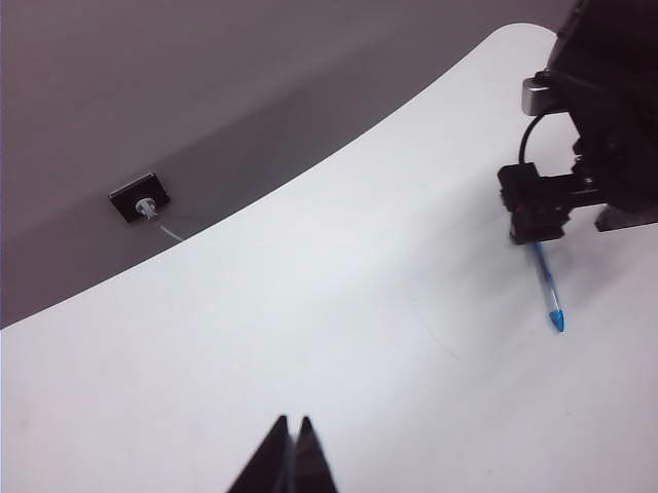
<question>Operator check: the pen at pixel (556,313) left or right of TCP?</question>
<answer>right</answer>
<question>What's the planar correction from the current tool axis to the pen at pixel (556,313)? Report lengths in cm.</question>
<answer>right by 19.3 / down by 16.3</answer>
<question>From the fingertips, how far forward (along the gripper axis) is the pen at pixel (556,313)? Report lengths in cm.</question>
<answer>25.9</answer>
